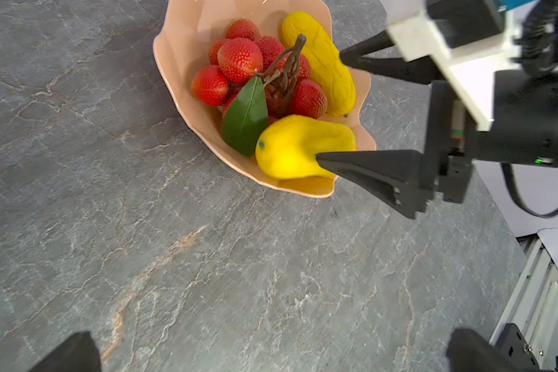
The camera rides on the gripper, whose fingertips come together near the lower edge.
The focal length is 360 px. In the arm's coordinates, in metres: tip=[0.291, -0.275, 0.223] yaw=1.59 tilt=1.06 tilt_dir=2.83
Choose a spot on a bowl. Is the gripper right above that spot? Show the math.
Bowl: pixel (208, 2)
Spot straight below the gripper: (111, 361)
Gap right in the image ≈ 0.026 m
Gap up in the image ≈ 0.303 m
Image right, in the arm's axes = (cos(yaw), sin(yaw)) = (cos(1.59), sin(1.59)) = (-0.019, 1.000)
Image up, in the arm's axes = (-sin(yaw), cos(yaw)) = (-1.000, -0.019)
Move = gap right × image right + gap up × image up = 0.026 × (-0.019, 1.000) + 0.303 × (-1.000, -0.019) = (-0.303, 0.020) m
Goal = tip + move = (0.291, -0.275) + (-0.303, 0.020) = (-0.012, -0.255) m
Length of the move = √((-0.303)² + 0.020²) = 0.304 m
Lined up (within 0.02 m)? 0.304 ≥ 0.02, so no
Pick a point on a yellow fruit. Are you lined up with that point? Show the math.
Yellow fruit: pixel (296, 138)
Spot straight below the gripper: (111, 361)
Gap right in the image ≈ 0.099 m
Gap up in the image ≈ 0.151 m
Image right, in the arm's axes = (cos(yaw), sin(yaw)) = (cos(1.59), sin(1.59)) = (-0.019, 1.000)
Image up, in the arm's axes = (-sin(yaw), cos(yaw)) = (-1.000, -0.019)
Move = gap right × image right + gap up × image up = 0.099 × (-0.019, 1.000) + 0.151 × (-1.000, -0.019) = (-0.153, 0.096) m
Goal = tip + move = (0.291, -0.275) + (-0.153, 0.096) = (0.138, -0.179) m
Length of the move = √((-0.153)² + 0.096²) = 0.181 m
Lined up (within 0.02 m)? 0.181 ≥ 0.02, so no
